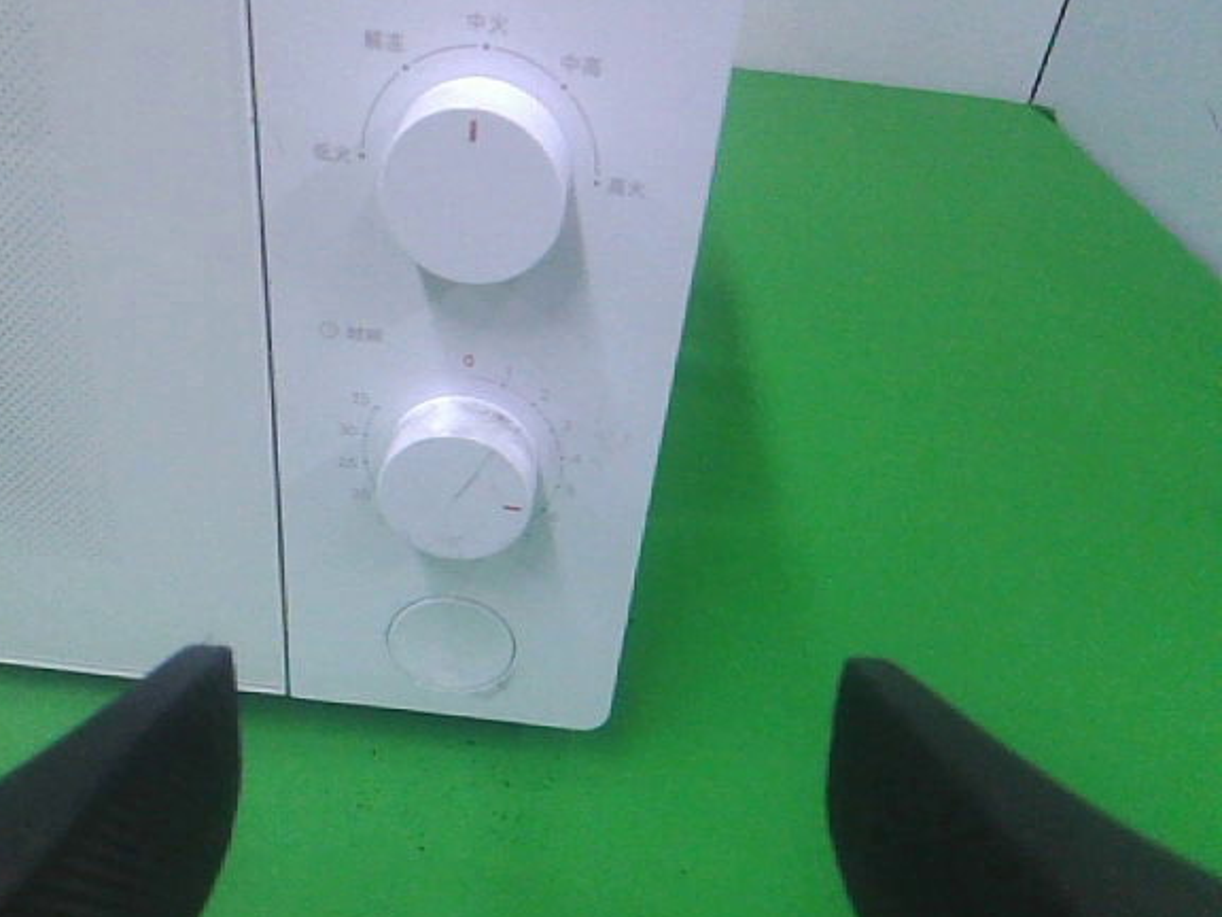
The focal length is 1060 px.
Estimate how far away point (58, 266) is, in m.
0.234
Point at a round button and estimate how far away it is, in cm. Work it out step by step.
Position in the image: (452, 644)
Endpoints: (387, 646), (516, 646)
Span in pixels = 516 - 387 = 129 px
Real span ≈ 3.5 cm
Distance = focal length × real span / span in pixels = 1060 × 3.5 / 129 = 28.8 cm
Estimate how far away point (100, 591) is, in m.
0.288
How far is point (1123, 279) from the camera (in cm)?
66.8
